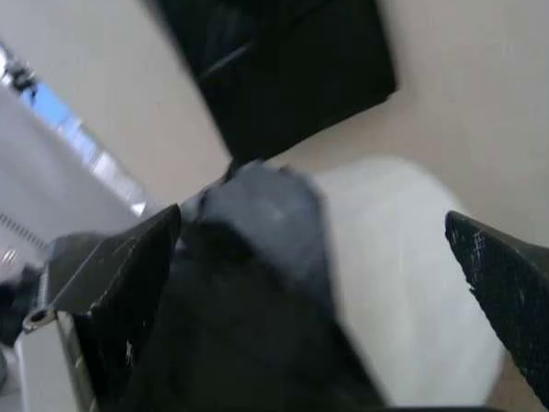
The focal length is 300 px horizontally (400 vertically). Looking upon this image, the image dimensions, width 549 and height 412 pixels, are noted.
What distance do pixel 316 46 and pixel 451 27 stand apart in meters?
0.141

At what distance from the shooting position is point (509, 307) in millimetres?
87

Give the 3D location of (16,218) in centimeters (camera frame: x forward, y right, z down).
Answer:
(98.3, -85.9, 3.2)

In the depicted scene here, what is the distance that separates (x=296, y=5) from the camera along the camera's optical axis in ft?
0.962

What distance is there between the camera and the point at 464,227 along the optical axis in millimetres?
108

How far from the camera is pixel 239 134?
0.403 meters

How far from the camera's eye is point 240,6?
0.300m

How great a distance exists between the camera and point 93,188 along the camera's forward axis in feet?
3.797

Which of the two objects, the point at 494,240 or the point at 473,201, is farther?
the point at 473,201

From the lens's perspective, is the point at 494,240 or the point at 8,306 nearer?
the point at 494,240

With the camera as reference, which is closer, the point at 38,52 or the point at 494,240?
the point at 494,240

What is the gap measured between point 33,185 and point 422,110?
120.8 centimetres

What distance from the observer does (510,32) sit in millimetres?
289

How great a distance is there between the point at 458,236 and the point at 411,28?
0.270 metres

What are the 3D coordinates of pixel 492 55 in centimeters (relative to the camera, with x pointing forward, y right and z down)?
(30.8, 22.8, -11.8)

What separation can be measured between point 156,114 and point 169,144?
0.057m

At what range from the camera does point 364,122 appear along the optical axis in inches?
16.63

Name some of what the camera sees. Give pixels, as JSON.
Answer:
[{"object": "trash bin", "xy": [404, 290]}]
